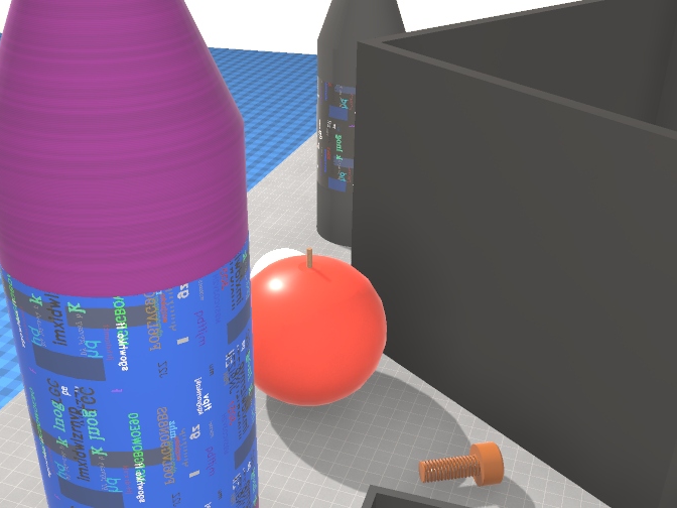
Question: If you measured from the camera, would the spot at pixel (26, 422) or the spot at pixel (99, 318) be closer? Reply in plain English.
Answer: It looks like the spot at pixel (99, 318) is nearer.

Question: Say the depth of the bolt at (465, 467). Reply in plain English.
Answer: The camera is 36.4 cm from the bolt at (465, 467).

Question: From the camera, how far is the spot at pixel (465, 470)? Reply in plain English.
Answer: It's roughly 36.5 cm from the lens.

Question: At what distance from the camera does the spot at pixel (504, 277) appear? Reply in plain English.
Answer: Around 37.1 cm.

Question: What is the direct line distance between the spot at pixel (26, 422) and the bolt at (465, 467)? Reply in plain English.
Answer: Best guess: 21.5 cm.

